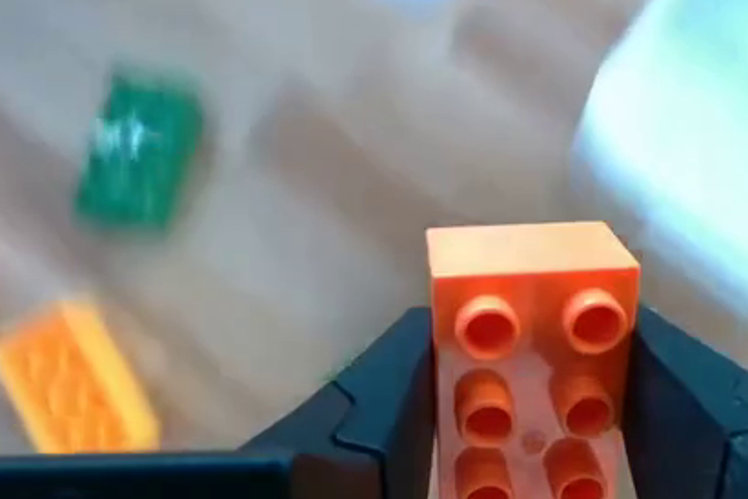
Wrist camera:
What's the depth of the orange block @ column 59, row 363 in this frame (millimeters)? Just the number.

225

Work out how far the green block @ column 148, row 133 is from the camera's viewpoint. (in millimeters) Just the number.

237

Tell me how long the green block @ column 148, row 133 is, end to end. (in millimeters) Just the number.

63

